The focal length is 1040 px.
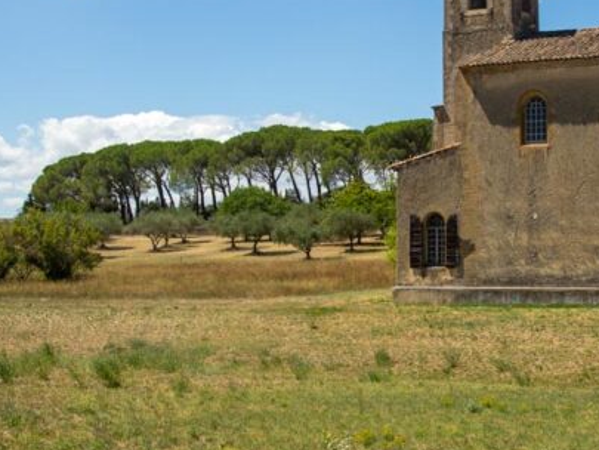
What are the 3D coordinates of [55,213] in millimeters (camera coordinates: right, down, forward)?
(-12687, -608, 56462)

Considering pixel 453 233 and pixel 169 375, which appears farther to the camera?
pixel 453 233

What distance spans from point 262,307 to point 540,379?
50.9ft

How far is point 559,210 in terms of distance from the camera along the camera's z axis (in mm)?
31291

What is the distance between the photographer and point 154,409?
50.4ft

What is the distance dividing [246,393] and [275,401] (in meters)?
1.02

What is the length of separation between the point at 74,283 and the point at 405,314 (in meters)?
25.1

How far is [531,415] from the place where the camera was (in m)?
14.7

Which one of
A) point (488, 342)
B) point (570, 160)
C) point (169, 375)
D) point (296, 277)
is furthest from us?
point (296, 277)

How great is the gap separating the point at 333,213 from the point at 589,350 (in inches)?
2119

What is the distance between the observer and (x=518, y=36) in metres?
34.5

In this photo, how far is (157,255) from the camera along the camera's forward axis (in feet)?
262

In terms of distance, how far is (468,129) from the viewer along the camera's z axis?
33196 mm

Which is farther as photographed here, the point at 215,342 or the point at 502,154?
the point at 502,154

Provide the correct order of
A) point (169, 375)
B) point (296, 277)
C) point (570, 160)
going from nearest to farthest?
point (169, 375)
point (570, 160)
point (296, 277)

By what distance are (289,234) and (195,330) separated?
151 feet

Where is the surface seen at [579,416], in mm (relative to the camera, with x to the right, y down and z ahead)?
(3958, 2717, 14435)

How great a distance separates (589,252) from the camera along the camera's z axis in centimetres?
3083

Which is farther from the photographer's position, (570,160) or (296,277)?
(296,277)

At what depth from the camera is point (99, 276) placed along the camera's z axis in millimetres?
54718

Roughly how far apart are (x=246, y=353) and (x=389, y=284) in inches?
882

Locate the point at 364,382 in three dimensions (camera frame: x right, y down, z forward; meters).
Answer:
(1.20, 2.86, 18.91)

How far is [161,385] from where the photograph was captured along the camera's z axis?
1787 centimetres
